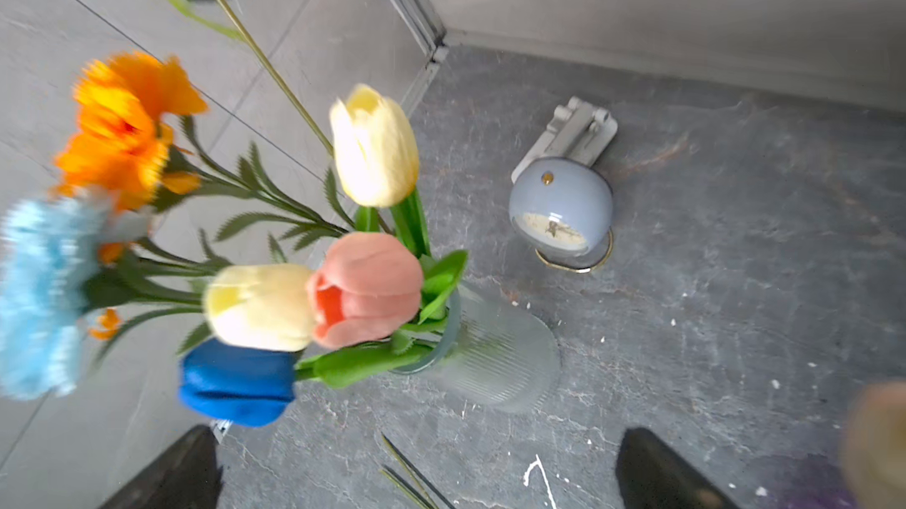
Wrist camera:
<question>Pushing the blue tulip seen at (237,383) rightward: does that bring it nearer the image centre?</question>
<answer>Yes.</answer>
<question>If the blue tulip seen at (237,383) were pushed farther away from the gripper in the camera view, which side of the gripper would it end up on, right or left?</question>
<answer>Left.</answer>
